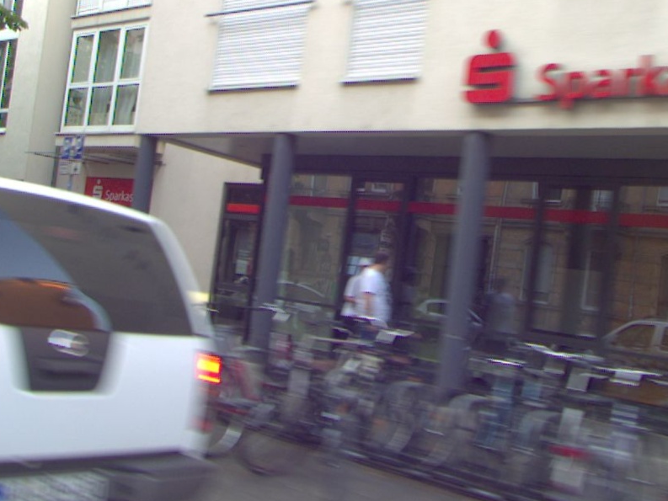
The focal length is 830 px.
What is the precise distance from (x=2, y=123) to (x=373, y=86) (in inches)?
655

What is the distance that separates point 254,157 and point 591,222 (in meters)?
6.27

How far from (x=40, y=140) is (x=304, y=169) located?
10374 mm

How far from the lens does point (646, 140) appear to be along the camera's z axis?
906 cm

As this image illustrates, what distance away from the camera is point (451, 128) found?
1007 centimetres

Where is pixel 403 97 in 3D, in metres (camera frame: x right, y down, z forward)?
(0.88, -1.85, 10.52)

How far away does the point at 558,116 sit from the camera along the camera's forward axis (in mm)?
9207

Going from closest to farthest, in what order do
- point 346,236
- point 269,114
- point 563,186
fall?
point 563,186
point 269,114
point 346,236

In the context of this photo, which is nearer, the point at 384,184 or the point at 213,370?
the point at 213,370

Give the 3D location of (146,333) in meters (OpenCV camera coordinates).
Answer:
(-0.84, 0.36, 3.73)

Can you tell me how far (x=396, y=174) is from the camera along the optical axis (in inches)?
498

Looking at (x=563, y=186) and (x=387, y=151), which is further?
(x=387, y=151)

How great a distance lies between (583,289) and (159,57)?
25.1 feet

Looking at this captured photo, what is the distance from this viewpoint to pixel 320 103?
11.4 meters

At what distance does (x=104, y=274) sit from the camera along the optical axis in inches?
163

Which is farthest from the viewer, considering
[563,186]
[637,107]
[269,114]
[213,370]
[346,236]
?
[346,236]

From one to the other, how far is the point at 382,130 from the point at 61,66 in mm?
13710

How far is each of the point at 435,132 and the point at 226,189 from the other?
8.20 metres

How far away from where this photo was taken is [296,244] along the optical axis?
15.2 meters

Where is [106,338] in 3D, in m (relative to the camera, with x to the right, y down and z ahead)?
(-0.96, 0.36, 3.52)

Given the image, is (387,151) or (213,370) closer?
(213,370)

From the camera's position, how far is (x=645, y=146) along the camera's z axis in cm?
940

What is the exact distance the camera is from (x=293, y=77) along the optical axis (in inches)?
467
